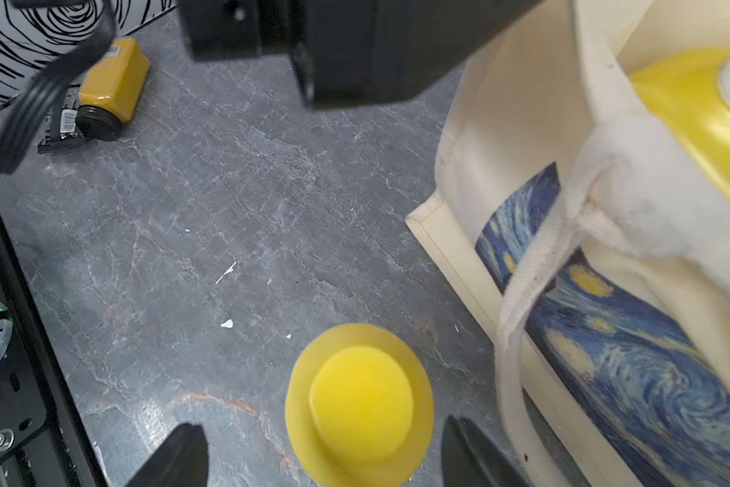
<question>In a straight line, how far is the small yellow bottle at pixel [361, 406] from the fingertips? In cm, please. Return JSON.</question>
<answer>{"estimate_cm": 1.4}</answer>
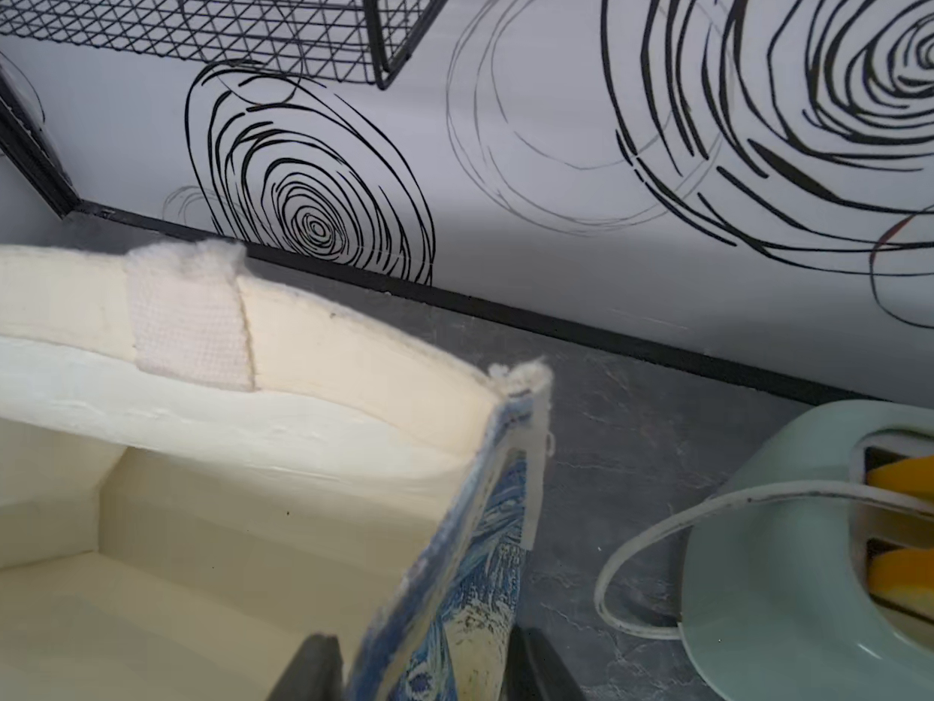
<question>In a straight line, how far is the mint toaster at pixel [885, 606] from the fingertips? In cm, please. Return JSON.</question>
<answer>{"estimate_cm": 21.6}</answer>
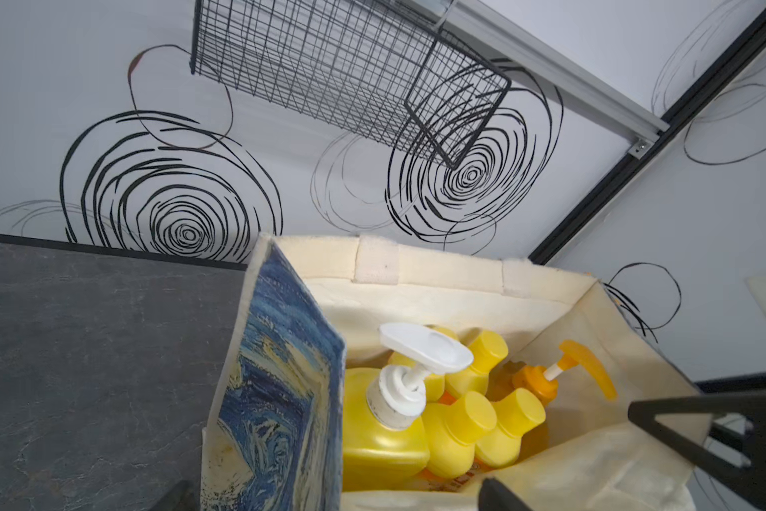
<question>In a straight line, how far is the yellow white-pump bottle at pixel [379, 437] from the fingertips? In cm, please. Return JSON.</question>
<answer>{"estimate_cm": 12.9}</answer>
